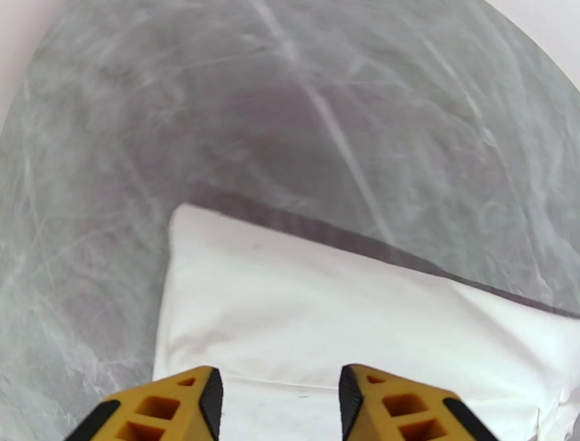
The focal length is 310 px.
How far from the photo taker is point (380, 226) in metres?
0.182

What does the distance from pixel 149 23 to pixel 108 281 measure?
0.601 ft

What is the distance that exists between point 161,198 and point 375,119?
0.142 m

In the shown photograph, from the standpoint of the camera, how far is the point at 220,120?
0.173 m

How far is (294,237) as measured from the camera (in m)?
0.177

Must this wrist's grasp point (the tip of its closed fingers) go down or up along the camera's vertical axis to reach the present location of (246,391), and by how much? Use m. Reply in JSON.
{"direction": "down", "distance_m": 0.057}

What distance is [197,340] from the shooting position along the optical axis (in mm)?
171

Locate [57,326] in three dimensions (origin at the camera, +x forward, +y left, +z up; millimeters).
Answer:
(161, 159, -70)

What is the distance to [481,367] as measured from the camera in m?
0.193

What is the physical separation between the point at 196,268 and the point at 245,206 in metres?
0.046

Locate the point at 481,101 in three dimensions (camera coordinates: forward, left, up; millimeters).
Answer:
(193, -165, 104)

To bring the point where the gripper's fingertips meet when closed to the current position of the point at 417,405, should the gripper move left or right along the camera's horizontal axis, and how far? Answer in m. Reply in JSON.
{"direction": "right", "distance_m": 0.033}

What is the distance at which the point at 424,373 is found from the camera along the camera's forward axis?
7.35 inches

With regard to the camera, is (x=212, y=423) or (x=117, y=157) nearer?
(x=212, y=423)

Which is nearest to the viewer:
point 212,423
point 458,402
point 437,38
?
point 458,402

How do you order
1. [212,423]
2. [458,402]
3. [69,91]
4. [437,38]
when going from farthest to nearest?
1. [437,38]
2. [69,91]
3. [212,423]
4. [458,402]

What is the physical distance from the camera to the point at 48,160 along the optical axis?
16.1cm

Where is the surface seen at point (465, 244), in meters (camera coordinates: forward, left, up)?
(0.189, -0.133, -0.012)

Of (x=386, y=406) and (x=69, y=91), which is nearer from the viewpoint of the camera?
(x=386, y=406)

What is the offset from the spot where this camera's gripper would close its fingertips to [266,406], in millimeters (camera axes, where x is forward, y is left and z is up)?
(85, 12, -70)

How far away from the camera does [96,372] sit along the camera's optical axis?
0.536 feet

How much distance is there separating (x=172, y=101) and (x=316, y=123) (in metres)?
0.091

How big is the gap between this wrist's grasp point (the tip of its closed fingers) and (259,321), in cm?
8.7

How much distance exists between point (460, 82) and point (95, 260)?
29.8cm

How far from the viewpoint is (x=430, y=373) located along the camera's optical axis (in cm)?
18.7

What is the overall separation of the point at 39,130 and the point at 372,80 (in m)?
0.244

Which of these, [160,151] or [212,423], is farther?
[160,151]
